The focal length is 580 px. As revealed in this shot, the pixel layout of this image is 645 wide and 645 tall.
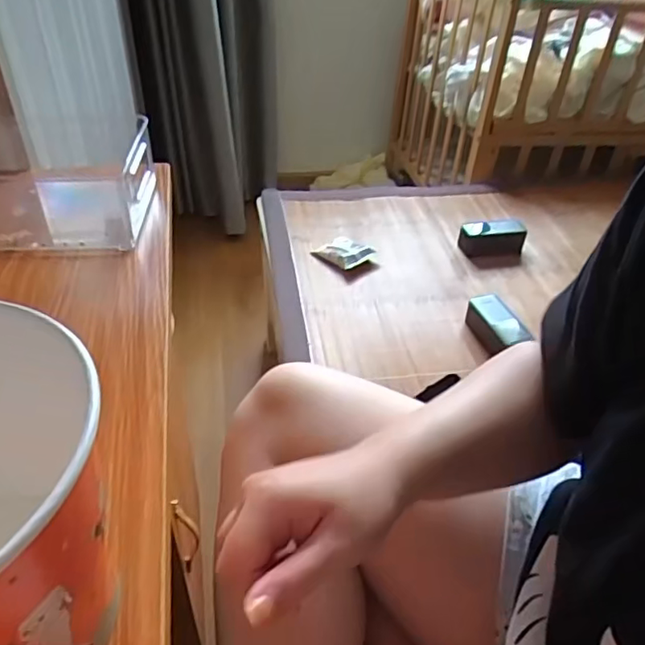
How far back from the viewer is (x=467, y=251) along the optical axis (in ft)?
3.909

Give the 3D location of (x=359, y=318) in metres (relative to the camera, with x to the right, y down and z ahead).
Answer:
(0.065, -0.006, 1.015)

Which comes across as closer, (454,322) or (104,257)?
(104,257)

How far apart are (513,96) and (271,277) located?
0.733 meters

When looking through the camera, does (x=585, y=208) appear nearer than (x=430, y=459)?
No

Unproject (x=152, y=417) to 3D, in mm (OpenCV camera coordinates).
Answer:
(-115, 64, 393)

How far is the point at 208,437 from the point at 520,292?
31.06 inches

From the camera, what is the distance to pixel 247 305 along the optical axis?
164.2 cm

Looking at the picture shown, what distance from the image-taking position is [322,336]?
0.972m

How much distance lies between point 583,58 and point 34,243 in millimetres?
1375

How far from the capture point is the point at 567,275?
115.7 cm

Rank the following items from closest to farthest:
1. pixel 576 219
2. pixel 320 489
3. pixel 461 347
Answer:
pixel 320 489 < pixel 461 347 < pixel 576 219

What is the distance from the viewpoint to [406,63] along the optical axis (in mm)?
1967

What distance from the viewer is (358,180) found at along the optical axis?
2.223 m

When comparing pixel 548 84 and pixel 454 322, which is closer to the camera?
pixel 454 322

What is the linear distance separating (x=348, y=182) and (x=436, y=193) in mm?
853

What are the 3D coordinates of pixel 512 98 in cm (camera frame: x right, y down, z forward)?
(46.2, -54.4, 141.9)

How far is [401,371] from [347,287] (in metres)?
0.236

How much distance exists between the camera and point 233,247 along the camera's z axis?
1909mm

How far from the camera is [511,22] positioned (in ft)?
4.322

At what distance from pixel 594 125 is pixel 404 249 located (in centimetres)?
69.5

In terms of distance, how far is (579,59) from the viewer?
1.430m

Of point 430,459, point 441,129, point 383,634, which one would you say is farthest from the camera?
point 441,129
